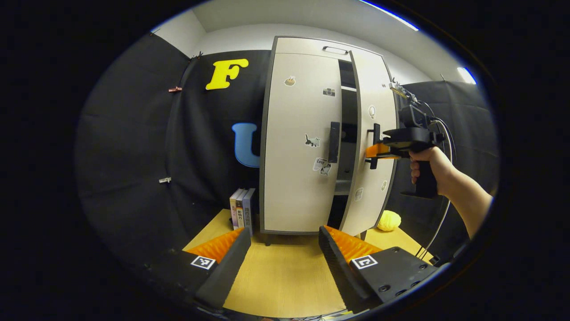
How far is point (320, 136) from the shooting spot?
17.91 inches

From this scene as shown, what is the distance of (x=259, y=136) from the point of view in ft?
2.749

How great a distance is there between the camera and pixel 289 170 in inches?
18.88

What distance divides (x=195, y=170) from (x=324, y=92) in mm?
933

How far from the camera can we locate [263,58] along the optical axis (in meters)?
0.756

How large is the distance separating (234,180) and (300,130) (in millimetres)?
635

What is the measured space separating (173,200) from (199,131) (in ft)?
2.006

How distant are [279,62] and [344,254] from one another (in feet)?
1.992

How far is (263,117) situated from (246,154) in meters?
0.454

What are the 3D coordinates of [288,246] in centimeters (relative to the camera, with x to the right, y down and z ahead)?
(2.3, 46.8, 58.3)

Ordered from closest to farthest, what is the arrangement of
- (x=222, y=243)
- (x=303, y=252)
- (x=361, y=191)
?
(x=222, y=243) → (x=361, y=191) → (x=303, y=252)

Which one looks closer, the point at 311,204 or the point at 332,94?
the point at 332,94

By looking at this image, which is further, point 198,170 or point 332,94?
point 198,170

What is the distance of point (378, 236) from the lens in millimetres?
555

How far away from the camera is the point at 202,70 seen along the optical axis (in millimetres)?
716

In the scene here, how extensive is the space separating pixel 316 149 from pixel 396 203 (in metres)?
0.995

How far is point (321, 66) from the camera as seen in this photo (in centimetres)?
41.2

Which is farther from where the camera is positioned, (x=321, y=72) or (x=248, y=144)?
(x=248, y=144)

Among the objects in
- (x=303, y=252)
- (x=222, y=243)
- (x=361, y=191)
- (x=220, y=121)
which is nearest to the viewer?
(x=222, y=243)

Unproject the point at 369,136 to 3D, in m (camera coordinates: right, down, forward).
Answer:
(0.256, -0.087, 0.364)

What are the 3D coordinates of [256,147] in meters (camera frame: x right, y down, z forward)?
(-0.166, -0.097, 0.849)

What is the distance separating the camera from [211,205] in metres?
0.911

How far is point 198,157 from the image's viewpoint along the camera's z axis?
32.97 inches
